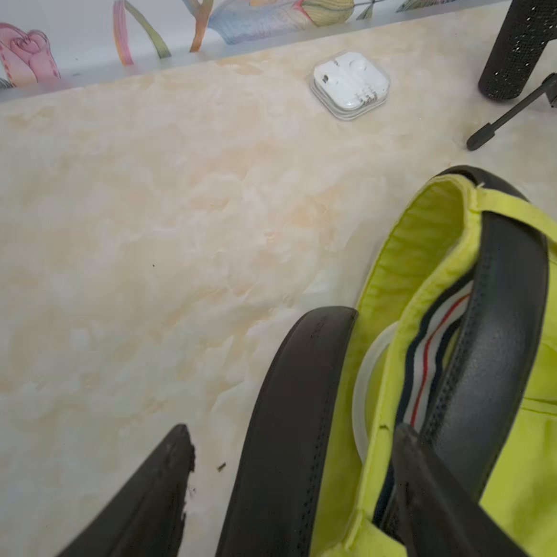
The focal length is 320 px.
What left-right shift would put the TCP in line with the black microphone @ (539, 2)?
Right by 18.2 cm.
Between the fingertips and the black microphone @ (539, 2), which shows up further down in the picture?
The fingertips.
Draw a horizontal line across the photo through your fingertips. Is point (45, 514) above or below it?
Below.
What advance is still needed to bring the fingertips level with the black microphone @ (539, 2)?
Around 23.1 cm.
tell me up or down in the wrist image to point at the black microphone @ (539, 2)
Up.
